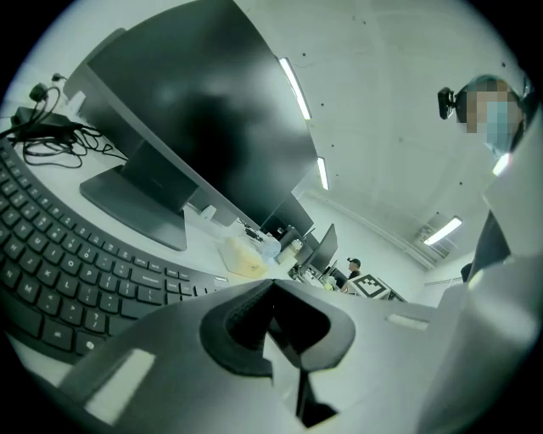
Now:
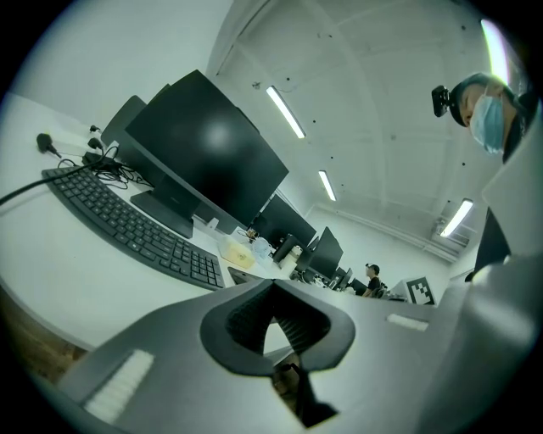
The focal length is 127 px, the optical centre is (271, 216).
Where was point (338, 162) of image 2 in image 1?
[338, 151]
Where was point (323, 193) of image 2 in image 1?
[317, 181]
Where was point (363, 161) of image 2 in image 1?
[364, 156]
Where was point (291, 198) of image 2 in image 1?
hidden
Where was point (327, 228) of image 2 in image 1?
[332, 225]
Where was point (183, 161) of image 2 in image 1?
[177, 118]
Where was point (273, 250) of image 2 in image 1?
hidden
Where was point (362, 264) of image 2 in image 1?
[345, 257]
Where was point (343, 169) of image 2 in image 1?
[341, 159]
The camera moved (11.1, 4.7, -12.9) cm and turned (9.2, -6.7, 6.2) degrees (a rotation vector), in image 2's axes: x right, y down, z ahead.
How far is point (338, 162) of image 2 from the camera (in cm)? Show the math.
Match in image 1: (338, 151)
Lens distortion: too large to triangulate
Estimated depth: about 297.4 cm
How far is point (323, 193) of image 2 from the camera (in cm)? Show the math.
Match in image 1: (317, 181)
Lens distortion: small
Without the rotation = (317, 181) rotated by (-9.2, 6.7, -6.2) degrees = (330, 195)
Disparity in x = 330 - 323 = 7 px, too small to triangulate
Estimated depth: about 452.7 cm
